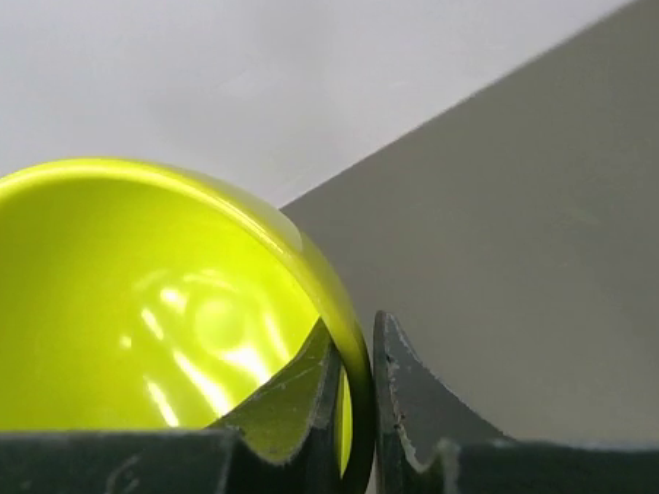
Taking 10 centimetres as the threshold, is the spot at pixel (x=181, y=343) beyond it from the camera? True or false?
True
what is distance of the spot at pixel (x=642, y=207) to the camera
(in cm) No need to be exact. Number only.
43
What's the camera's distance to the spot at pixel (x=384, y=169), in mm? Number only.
551
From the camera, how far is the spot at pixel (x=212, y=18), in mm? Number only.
404
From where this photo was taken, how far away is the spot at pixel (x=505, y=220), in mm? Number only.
478
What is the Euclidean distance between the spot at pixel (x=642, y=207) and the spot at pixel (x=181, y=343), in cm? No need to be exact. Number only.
39
